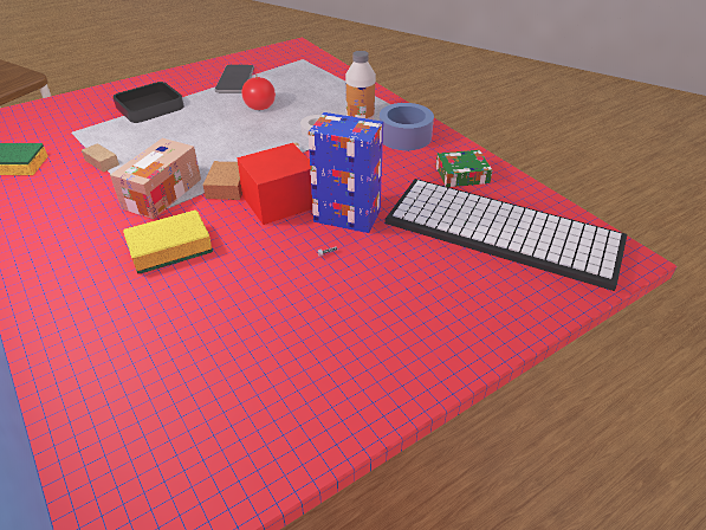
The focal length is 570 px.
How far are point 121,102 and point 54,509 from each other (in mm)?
877

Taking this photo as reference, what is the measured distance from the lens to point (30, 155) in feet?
3.37

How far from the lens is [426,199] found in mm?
946

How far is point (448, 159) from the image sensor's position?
1.02 m

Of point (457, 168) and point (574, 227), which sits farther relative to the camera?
point (457, 168)

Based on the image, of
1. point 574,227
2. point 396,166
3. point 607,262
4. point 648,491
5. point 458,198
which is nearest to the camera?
point 607,262

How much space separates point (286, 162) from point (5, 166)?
0.53 meters

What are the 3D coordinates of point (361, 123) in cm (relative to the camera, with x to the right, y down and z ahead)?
(1.2, -20.9, 83.4)

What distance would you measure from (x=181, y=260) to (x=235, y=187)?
0.17m

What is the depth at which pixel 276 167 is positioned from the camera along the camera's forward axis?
2.972 ft

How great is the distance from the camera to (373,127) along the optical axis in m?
0.83

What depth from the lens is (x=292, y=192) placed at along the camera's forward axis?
0.91 metres

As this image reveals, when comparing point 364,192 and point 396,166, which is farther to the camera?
point 396,166

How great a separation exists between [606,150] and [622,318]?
102.2 centimetres

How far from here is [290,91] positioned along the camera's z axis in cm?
128.8

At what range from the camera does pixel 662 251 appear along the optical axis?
1938 mm

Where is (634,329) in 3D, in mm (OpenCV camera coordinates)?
(836, 191, 1673)
